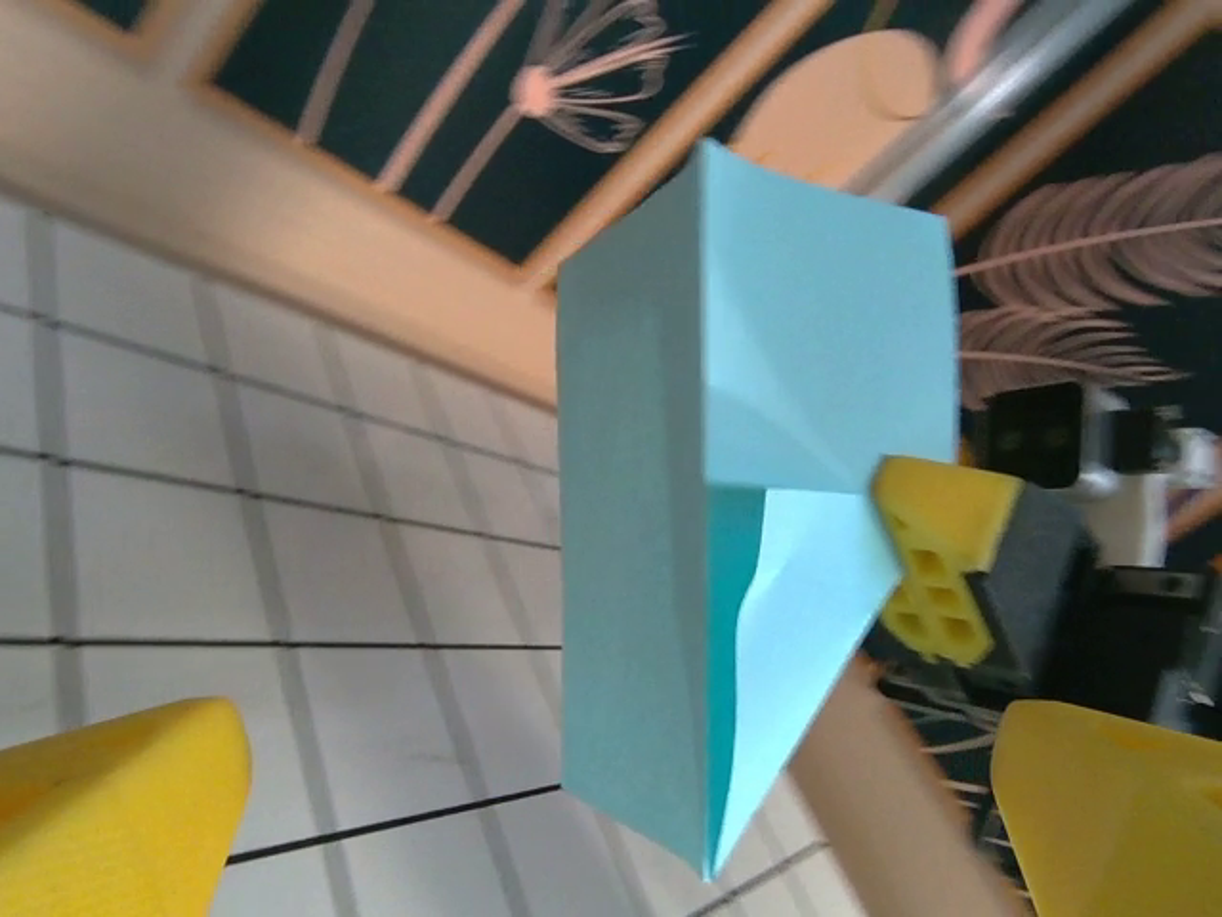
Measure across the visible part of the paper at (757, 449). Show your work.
Actual size ≈ 17.4 cm
Opposite edges: (755, 166), (761, 802)
Apparent size = √((761 − 755)² + (802 − 166)²) = 636 px
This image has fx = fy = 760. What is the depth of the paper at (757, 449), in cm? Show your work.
Distance from the camera = focal length × actual size / apparent size = 760 × 17.4 / 636 = 20.8 cm
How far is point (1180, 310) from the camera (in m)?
0.655
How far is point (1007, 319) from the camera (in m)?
0.751
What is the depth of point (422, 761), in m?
0.410
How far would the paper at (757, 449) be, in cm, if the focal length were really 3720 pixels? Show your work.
Distance from the camera = focal length × actual size / apparent size = 3720 × 17.4 / 636 = 101.8 cm
